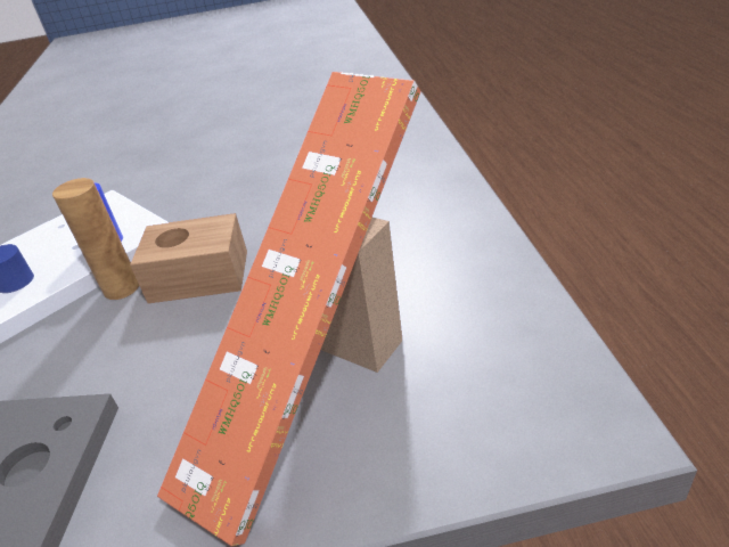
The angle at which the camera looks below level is 38°.
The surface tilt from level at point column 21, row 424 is 0°.
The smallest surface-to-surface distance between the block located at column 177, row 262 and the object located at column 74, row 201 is 0.01 metres.
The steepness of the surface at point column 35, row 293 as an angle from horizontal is 0°.
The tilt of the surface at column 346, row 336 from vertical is 0°.
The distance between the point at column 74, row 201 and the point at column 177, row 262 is 0.08 metres.
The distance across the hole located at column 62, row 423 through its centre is 0.01 metres.
